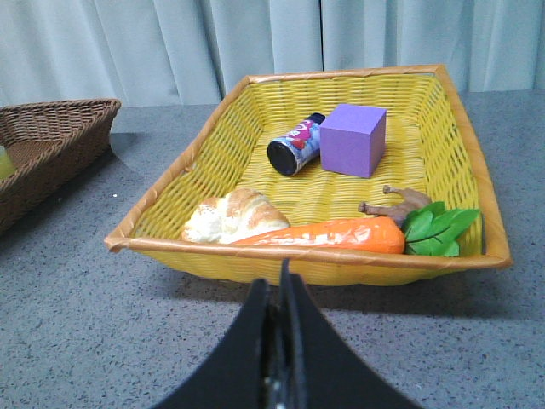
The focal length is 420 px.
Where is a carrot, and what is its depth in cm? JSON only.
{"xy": [377, 234], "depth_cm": 30.1}
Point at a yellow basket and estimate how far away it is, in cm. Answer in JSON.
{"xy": [434, 157], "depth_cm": 45.5}
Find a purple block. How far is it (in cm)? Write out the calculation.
Position in the image: (352, 132)
Edges: (348, 174), (356, 106)
Apparent size = sqrt((356 - 348)**2 + (174 - 106)**2) = 68 px
Actual size ~ 7.9 cm
Distance = focal length * actual size / apparent size = 420 * 7.9 / 68 = 48.8 cm
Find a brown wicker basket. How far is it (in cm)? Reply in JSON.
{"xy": [66, 146], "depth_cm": 52.0}
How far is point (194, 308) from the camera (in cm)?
34.5
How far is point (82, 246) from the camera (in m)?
0.44
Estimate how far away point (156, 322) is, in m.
0.34
